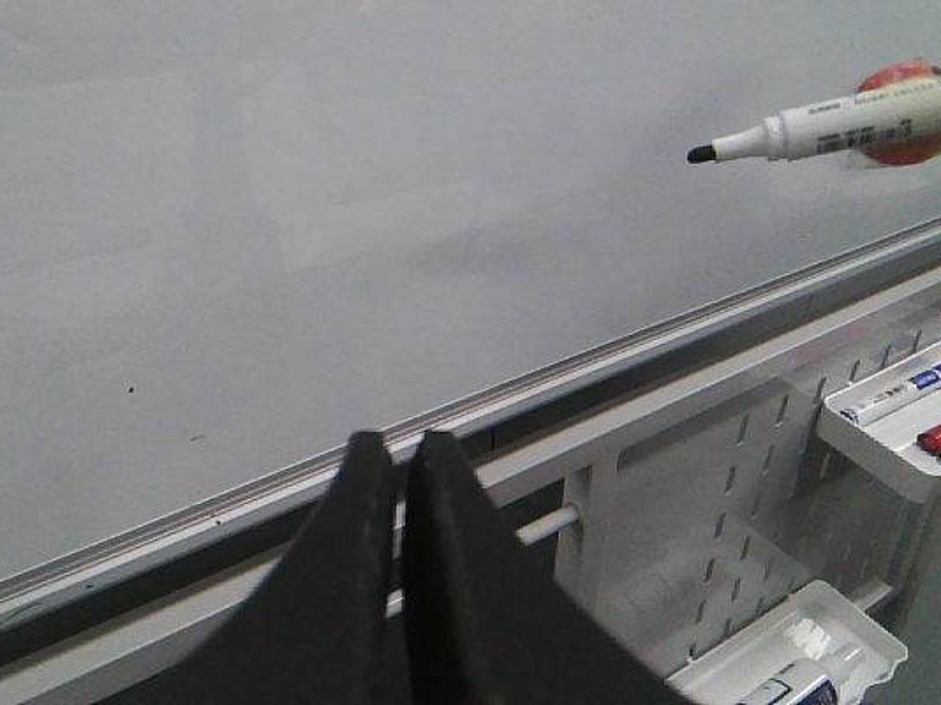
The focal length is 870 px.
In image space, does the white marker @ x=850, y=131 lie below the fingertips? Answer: no
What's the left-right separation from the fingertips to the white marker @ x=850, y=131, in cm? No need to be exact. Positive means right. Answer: 14
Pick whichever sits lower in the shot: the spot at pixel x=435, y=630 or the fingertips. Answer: the spot at pixel x=435, y=630
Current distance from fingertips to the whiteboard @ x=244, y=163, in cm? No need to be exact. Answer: 19
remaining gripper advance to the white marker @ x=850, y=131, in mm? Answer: 156
